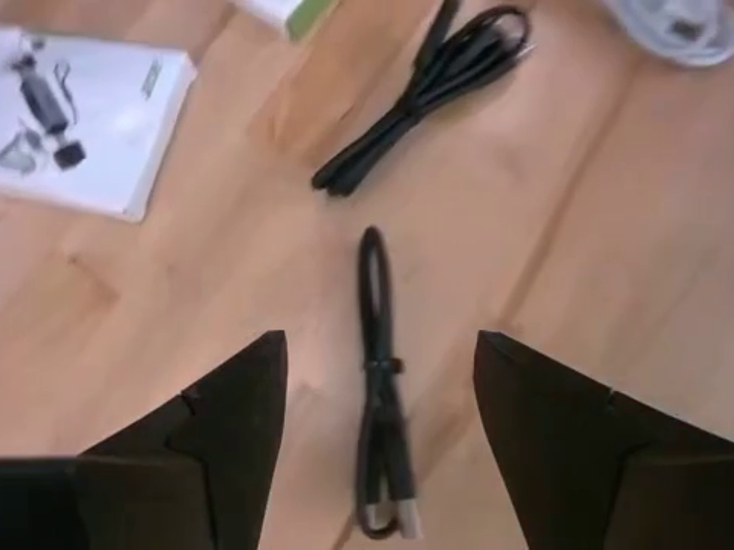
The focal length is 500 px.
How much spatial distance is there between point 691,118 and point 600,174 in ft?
0.158

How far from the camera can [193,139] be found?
22.6cm

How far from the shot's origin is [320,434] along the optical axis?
0.190 metres

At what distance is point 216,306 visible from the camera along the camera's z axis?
0.205 meters

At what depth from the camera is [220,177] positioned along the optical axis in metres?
0.221

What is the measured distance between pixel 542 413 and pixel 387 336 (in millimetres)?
114

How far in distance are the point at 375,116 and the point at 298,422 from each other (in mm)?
137

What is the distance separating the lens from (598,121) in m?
0.219

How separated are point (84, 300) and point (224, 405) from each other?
0.570 ft

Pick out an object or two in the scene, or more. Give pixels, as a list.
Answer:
- short black cable (378, 399)

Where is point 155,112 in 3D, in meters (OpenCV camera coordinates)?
(-0.097, -0.075, 0.221)

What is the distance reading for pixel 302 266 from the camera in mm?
208

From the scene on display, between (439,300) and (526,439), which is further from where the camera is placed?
(439,300)

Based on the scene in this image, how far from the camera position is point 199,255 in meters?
0.212

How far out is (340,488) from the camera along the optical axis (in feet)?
0.607

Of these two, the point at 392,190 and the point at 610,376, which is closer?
the point at 610,376

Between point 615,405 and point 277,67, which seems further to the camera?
point 277,67

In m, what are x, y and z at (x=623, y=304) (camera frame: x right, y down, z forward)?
(0.100, 0.012, 0.199)
